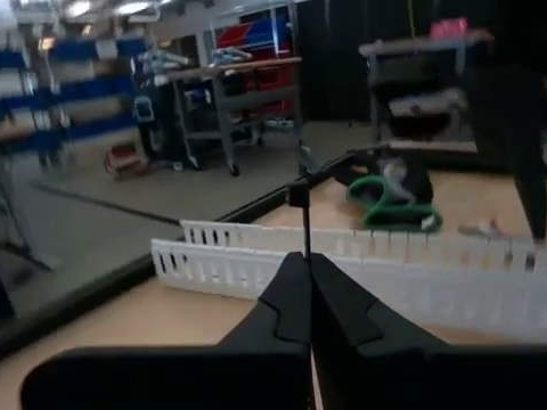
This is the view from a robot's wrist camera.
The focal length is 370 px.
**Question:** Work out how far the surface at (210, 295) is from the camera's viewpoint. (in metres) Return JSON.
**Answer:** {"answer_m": 0.33}

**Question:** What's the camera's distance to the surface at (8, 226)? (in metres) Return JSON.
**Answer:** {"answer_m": 2.39}

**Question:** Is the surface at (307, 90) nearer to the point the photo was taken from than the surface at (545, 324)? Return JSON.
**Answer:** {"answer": false}

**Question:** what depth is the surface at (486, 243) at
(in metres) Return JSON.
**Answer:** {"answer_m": 0.27}

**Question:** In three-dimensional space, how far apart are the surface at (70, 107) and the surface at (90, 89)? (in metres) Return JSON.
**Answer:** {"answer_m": 0.33}

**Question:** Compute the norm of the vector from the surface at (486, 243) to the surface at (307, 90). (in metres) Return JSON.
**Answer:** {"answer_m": 4.30}

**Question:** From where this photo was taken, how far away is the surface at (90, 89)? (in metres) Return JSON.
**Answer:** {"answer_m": 4.34}

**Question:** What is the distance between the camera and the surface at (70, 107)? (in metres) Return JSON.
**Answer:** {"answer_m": 4.21}

